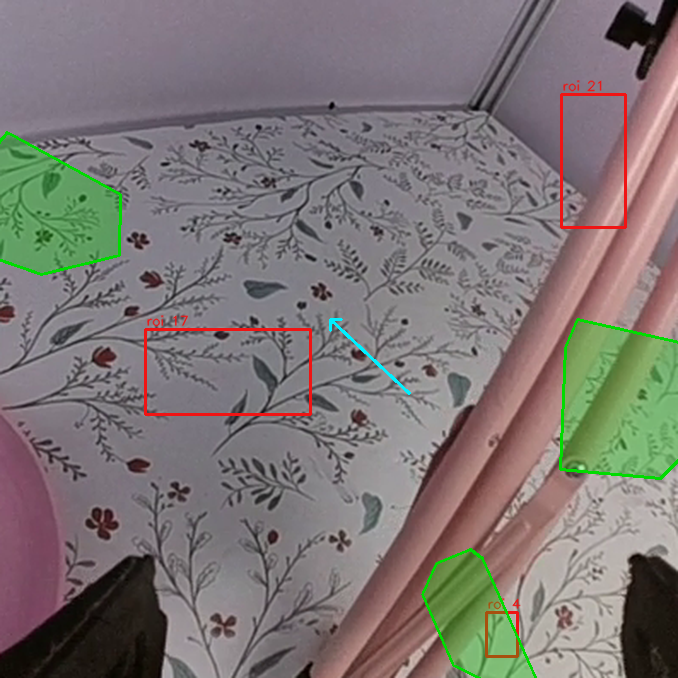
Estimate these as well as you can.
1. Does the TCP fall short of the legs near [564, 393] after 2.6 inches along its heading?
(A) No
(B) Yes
B
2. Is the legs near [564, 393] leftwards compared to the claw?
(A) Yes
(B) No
B
